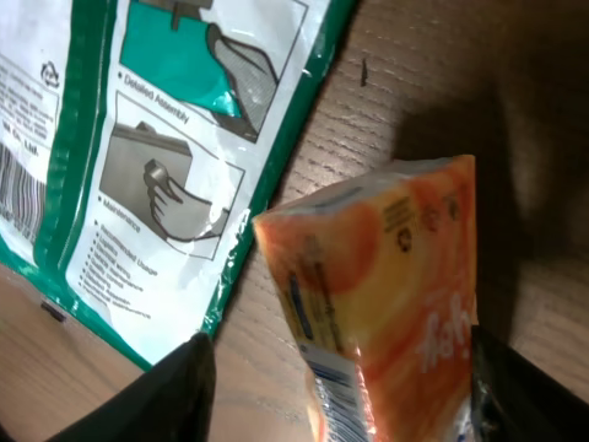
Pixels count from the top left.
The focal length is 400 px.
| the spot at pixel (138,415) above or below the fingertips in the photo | below |
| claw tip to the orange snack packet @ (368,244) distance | 4.2 centimetres |
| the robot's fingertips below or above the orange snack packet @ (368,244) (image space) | below |
